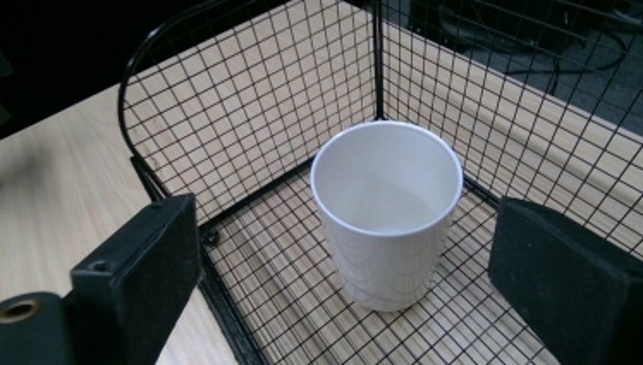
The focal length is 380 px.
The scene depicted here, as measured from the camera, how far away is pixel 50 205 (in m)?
0.355

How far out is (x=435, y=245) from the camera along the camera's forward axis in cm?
18.4

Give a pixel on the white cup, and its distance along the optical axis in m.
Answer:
(387,221), 0.271 m

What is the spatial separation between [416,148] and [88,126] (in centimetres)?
39.8

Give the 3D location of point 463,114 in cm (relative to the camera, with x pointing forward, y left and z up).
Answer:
(35.8, -13.4, 6.4)

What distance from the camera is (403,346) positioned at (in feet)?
0.776

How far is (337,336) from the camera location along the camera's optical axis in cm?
24.6

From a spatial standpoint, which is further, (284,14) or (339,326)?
(284,14)

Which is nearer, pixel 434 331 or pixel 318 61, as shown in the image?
pixel 434 331

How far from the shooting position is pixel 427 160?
213mm

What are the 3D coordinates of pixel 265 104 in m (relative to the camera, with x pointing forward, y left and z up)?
(0.413, 0.062, 0.087)

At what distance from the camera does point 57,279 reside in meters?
0.299

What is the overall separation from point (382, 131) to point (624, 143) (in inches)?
9.19

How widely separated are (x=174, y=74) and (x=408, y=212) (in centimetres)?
37.2

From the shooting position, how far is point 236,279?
0.278m

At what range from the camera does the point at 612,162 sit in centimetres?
30.3

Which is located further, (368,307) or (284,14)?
(284,14)

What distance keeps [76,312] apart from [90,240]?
31.3cm
